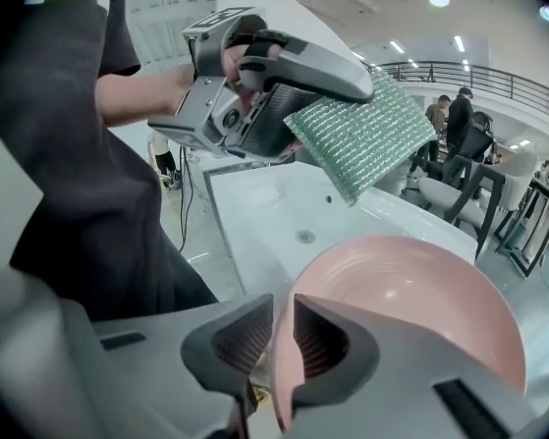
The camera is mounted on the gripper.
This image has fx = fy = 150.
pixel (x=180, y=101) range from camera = 11.3 centimetres.
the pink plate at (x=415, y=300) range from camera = 11.3 centimetres.
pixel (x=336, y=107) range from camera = 10.8 centimetres.
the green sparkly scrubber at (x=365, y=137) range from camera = 10.6 centimetres.
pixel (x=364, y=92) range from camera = 9.5 centimetres.
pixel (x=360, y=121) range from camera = 10.5 centimetres.
